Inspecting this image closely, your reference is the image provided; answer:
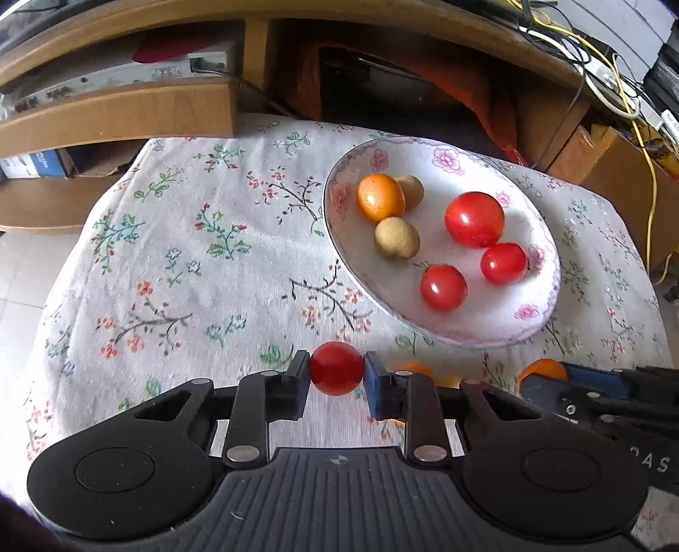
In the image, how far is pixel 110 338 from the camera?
151 millimetres

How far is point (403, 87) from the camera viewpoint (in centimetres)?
32.7

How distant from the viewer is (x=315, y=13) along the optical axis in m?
0.18

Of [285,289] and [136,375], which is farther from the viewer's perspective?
[285,289]

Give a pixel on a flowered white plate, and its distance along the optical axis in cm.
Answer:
[467,327], 18.5 cm

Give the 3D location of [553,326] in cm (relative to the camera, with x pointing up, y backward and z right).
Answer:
(-3.2, -21.1, 17.2)

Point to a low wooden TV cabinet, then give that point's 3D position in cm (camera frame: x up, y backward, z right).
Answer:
(119, 111), at (16.4, -21.0, -20.5)

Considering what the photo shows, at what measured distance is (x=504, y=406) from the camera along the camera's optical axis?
7.9 centimetres

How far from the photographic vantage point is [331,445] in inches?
6.06

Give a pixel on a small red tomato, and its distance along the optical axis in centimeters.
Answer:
(336, 368), 13.9 centimeters

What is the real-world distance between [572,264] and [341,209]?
9.12 inches

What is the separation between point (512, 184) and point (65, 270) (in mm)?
364

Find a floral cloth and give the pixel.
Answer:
(191,263)

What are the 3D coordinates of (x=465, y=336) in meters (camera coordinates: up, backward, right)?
(-0.029, -0.170, 0.072)

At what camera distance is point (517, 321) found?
0.596 ft

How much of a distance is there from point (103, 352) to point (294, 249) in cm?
14.0

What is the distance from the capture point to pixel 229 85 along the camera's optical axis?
0.685ft

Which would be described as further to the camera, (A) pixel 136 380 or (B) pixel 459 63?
(B) pixel 459 63

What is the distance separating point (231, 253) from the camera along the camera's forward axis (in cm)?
19.7

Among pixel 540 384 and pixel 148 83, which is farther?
pixel 148 83

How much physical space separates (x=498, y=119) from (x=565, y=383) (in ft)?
1.37
